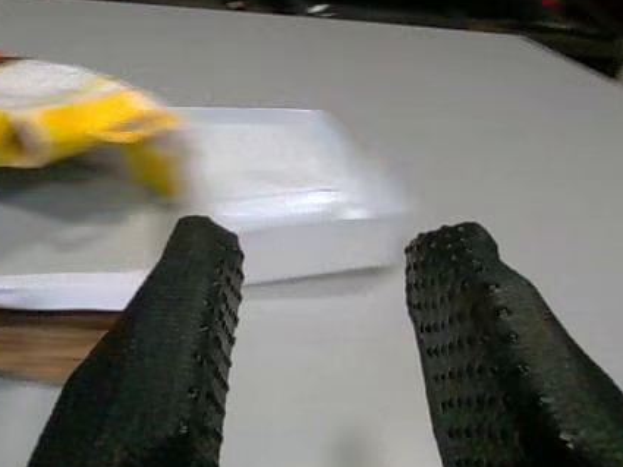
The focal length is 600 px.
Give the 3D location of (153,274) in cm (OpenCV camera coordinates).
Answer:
(-2.1, 0.5, 8.0)

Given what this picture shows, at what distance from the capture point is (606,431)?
0.061m

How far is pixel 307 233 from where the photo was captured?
263 millimetres

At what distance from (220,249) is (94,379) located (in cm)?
3.0

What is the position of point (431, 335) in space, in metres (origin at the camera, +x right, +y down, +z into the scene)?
(0.019, 0.016, 0.096)

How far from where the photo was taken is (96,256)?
0.890ft

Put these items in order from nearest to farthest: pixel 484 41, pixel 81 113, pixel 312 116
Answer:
pixel 81 113
pixel 312 116
pixel 484 41

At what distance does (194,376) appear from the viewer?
6.4 centimetres

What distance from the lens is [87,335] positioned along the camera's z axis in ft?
0.718

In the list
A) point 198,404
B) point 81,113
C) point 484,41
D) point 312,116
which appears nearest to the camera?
point 198,404

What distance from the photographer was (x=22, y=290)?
0.664ft

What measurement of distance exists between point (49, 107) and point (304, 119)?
154 millimetres

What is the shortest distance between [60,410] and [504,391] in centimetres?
4.8

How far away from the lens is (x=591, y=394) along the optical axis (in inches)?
2.51

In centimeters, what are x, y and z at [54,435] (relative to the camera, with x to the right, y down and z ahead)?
(-2.6, 2.1, 6.1)

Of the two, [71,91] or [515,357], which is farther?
[71,91]

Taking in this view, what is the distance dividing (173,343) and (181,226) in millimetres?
34

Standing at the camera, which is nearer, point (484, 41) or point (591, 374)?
point (591, 374)

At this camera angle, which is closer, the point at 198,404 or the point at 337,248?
the point at 198,404

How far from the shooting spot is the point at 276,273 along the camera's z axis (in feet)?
0.870

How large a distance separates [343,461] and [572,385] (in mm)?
148

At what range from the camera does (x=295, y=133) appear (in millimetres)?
344

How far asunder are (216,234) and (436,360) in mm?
39
